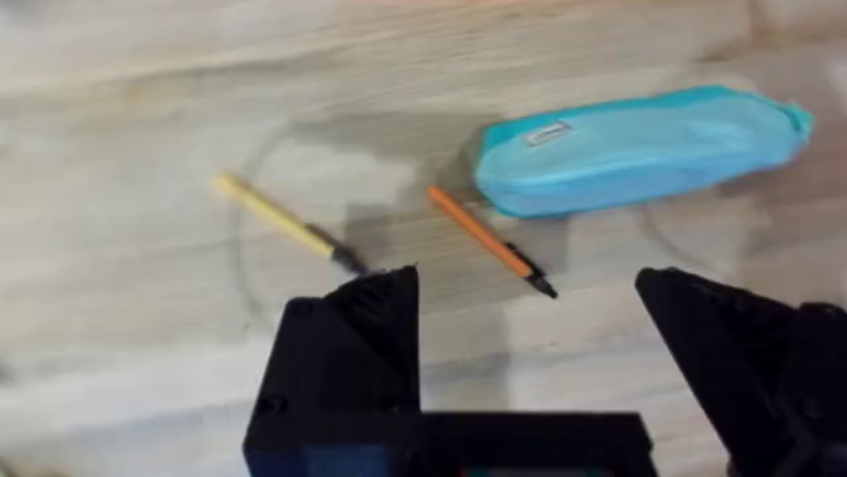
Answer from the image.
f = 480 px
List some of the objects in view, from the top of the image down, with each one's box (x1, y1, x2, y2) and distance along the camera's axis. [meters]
- light blue pencil case: [474, 86, 814, 217], 0.320 m
- yellow pen: [216, 174, 368, 274], 0.396 m
- orange pen: [427, 187, 557, 298], 0.411 m

